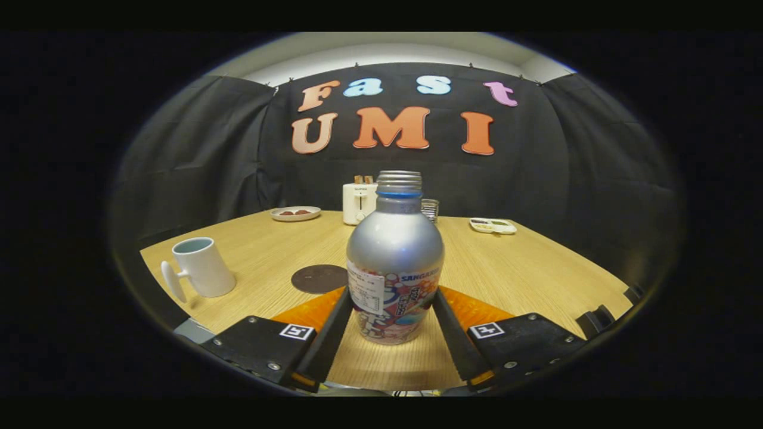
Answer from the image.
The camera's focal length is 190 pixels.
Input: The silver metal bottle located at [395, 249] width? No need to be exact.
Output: 6 centimetres
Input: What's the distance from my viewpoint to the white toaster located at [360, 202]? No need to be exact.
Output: About 69 centimetres.
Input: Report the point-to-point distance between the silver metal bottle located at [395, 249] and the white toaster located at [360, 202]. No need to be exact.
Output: Looks like 60 centimetres.
